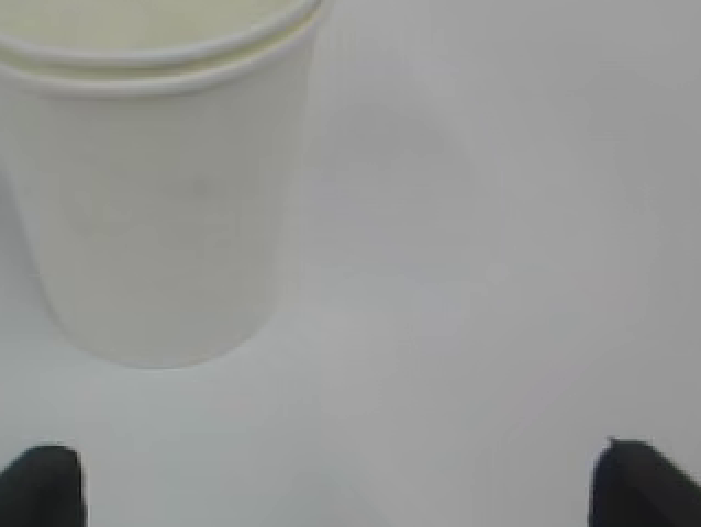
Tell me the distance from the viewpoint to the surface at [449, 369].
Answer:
24.4cm
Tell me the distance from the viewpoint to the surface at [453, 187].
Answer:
29.2cm
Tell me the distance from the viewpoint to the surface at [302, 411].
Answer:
23.4cm
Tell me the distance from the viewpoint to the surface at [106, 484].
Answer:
21.7cm
